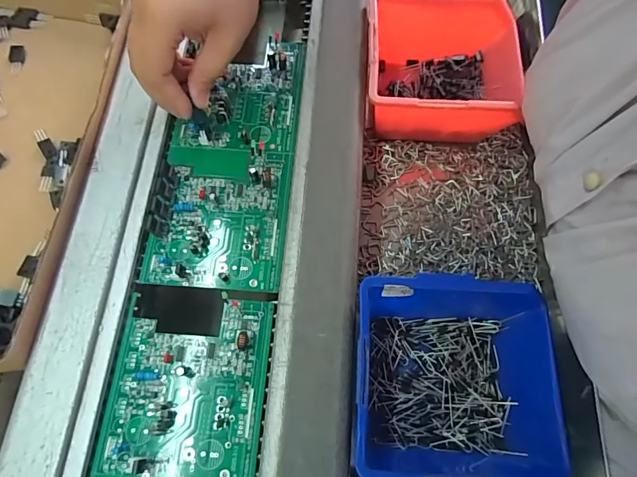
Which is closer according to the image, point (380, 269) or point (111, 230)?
point (111, 230)

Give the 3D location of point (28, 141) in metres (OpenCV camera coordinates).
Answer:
(-0.221, -0.073, 0.312)

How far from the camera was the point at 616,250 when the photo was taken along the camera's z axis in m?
0.211

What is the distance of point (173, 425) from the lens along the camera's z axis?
0.757 feet

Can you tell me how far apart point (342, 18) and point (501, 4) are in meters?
0.138

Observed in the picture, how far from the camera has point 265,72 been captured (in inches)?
13.52

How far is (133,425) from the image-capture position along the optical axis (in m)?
0.231

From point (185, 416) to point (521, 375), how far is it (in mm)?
226

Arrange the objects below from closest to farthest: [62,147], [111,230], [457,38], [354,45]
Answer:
[111,230], [62,147], [354,45], [457,38]

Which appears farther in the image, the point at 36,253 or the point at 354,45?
the point at 354,45

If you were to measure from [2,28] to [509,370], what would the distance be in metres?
0.495

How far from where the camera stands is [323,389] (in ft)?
0.749

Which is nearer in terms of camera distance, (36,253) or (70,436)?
(70,436)

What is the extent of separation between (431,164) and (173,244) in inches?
9.10

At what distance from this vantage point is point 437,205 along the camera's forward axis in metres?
0.344

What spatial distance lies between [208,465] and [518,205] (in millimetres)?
310

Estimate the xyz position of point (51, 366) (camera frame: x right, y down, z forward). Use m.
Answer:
(-0.160, 0.077, 0.233)

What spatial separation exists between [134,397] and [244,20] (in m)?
0.249

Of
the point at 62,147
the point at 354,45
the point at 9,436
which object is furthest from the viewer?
the point at 354,45

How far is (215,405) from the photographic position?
236 millimetres

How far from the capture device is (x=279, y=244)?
0.281 meters

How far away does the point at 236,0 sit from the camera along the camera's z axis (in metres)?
0.264

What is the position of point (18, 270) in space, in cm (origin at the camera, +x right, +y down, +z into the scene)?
(-20.2, 2.2, 26.8)
